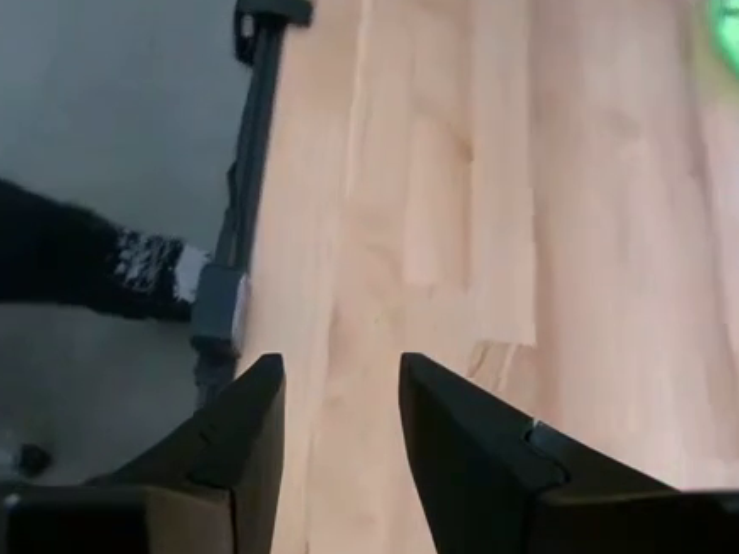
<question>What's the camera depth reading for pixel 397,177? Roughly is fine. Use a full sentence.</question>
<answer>The distance between the camera and pixel 397,177 comes out to 41 cm.</answer>
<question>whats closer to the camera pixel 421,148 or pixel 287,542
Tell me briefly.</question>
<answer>Depth-wise, of pixel 421,148 and pixel 287,542, the nearer is pixel 287,542.</answer>
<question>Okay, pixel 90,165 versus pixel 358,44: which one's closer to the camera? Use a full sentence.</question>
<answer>For pixel 90,165 versus pixel 358,44, closer to the camera is pixel 358,44.</answer>
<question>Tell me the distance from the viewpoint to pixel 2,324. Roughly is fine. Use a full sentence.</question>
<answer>As far as I can tell, pixel 2,324 is 102 cm from the camera.</answer>
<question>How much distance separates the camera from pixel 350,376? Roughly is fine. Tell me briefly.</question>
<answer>The photo places pixel 350,376 at a depth of 35 cm.</answer>
